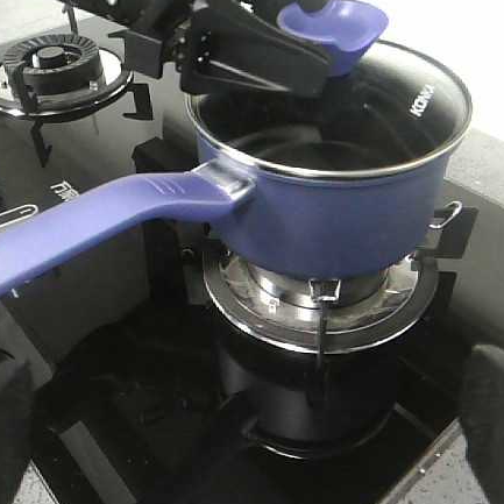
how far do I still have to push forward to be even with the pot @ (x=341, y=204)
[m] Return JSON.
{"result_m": 0.190}
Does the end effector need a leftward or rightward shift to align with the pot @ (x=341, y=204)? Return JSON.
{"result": "right"}
